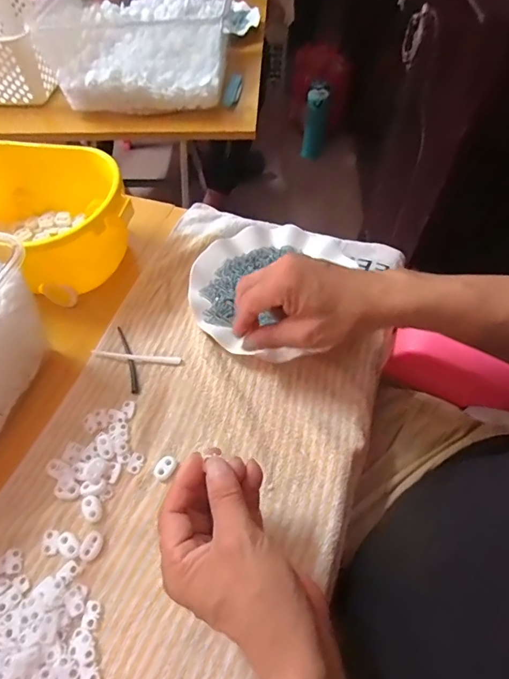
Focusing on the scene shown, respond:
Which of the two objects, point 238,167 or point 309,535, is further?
point 238,167

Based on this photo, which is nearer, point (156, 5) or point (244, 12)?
point (156, 5)

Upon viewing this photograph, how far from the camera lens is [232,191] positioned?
5.005ft

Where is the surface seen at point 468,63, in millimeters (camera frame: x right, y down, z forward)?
(551, -719, 1161)

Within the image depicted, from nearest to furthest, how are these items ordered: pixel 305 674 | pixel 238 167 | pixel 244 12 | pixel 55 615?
pixel 305 674 → pixel 55 615 → pixel 244 12 → pixel 238 167

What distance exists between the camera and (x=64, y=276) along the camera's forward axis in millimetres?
440

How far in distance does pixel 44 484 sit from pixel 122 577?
10.9 cm

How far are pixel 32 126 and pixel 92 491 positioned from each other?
0.70 metres

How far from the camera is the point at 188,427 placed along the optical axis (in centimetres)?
39.3

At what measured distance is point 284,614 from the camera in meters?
0.23

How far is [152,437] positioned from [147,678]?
0.18 metres

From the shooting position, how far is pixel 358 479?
0.42m

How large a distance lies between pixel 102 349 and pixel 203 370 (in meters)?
0.12

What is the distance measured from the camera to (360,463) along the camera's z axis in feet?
1.39

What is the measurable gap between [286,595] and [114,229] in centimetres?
36.6

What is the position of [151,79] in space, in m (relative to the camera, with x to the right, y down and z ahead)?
(-0.167, -0.417, 0.670)

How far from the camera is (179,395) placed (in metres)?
0.41

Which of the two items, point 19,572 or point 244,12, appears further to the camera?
point 244,12

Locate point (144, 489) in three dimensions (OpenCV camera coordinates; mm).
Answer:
(-96, 130, 358)

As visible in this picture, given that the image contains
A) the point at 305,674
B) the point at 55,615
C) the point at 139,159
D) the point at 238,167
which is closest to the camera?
the point at 305,674

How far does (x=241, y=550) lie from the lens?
9.52 inches

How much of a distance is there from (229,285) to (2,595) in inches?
13.59

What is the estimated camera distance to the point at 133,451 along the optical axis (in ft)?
1.24
